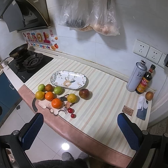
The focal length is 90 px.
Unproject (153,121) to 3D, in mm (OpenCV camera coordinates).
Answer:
(592, 307, 534)

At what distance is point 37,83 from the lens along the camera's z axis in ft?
2.204

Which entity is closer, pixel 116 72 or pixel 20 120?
pixel 116 72

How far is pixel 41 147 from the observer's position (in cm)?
93.7

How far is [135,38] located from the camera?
1.344 ft

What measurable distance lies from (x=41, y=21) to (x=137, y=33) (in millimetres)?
728

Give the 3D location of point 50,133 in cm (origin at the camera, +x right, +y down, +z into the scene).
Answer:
(-48.6, 71.6, 110.0)

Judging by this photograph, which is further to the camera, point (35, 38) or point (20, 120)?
point (20, 120)

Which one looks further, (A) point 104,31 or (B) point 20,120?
(B) point 20,120

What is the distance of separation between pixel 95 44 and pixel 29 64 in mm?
701

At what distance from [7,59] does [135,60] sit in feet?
5.380

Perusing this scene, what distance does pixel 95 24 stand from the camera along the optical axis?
15.35 inches

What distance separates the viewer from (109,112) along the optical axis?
50.5cm

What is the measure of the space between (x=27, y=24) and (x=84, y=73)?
2.690 ft

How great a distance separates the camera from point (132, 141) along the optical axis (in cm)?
6.7

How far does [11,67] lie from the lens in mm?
880

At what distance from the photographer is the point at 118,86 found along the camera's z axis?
0.629 m
